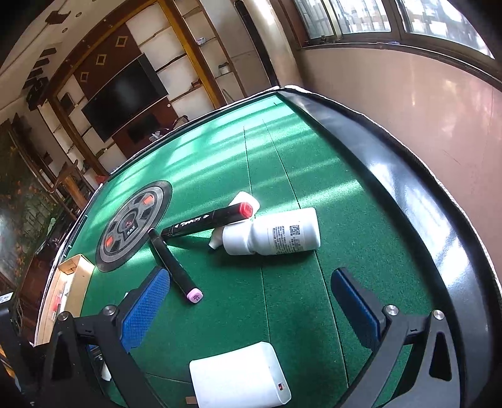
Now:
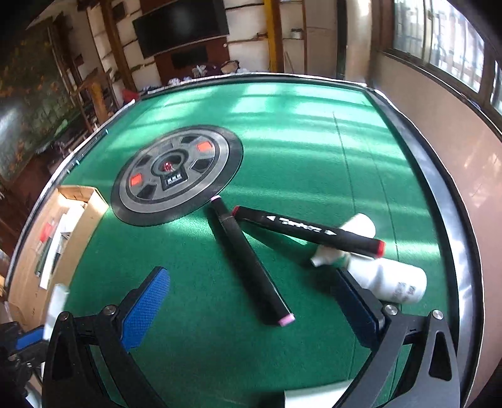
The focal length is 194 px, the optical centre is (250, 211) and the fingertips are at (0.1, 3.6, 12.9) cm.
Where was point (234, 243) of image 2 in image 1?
[160, 254]
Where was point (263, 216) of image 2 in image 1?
[173, 227]
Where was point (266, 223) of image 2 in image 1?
[176, 231]
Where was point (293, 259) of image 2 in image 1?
[203, 251]
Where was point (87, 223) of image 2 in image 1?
[80, 280]
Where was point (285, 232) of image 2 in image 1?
[189, 232]
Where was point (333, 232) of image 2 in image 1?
[208, 214]
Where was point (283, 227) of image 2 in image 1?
[183, 228]
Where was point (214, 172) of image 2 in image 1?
[153, 214]
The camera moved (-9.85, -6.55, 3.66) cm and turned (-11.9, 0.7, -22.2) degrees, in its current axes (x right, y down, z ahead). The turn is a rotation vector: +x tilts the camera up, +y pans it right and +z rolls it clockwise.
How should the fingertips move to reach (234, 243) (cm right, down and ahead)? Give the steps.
Same point in image 1: (160, 254)
Lens distortion: too large to triangulate
Estimated depth ≈ 17.4 cm
Right of the camera = (x - centre x) * depth / focal length = (234 - 250) * 17.4 / 194 = -1.4 cm
Down from the camera = (y - centre y) * depth / focal length = (243 - 211) * 17.4 / 194 = 2.9 cm
From the fingertips = (right, down, depth) - fingertips = (-1.4, 2.9, 17.4) - (0.1, 3.6, 12.9) = (-1.5, -0.7, 4.5) cm
Is that point where the fingertips would close? no
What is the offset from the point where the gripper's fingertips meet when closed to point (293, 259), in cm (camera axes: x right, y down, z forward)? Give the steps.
Same point in image 1: (203, 251)
Lens distortion: small
Without the rotation = (203, 251) rotated by (11.9, -0.7, 22.2) degrees = (197, 190)
Disparity in x = 197 - 293 = -96 px
Pixels from centre = 197 - 250 = -53 px
Depth = (focal length * move right - pixels from centre * move ahead) / disparity = (194 * (-9.85) - (-53) * 3.66) / (-96) = (-1910.9 - (-193.98)) / (-96) = -1716.92 / (-96) = 17.9 cm
Right of the camera ≈ 4.2 cm
Down from the camera ≈ 4.6 cm
From the fingertips = (right, down, depth) - fingertips = (4.2, 4.6, 17.9) - (0.1, 3.6, 12.9) = (4.1, 1.0, 5.0) cm
Is that point where the fingertips would close? no
